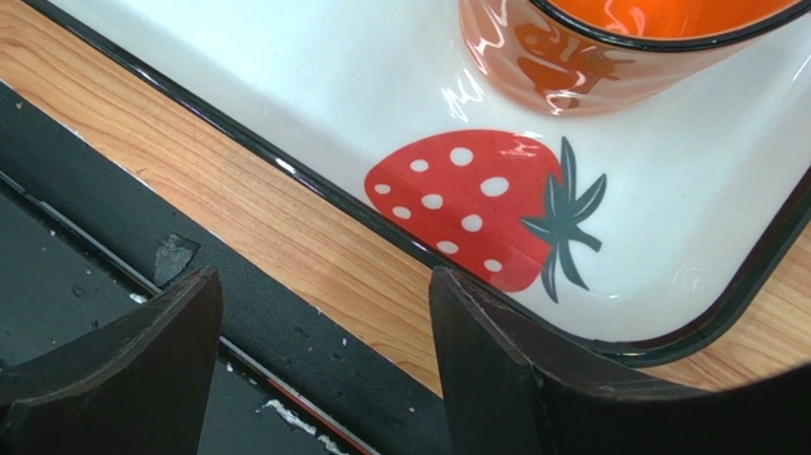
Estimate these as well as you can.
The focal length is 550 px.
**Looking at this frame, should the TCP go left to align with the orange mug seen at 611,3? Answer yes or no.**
no

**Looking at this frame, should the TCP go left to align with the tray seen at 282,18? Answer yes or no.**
yes

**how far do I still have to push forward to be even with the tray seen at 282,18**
about 11.9 cm

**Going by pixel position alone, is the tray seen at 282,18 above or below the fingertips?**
above

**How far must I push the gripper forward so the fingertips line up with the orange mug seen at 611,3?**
about 10.0 cm

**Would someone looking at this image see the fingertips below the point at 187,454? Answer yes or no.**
no

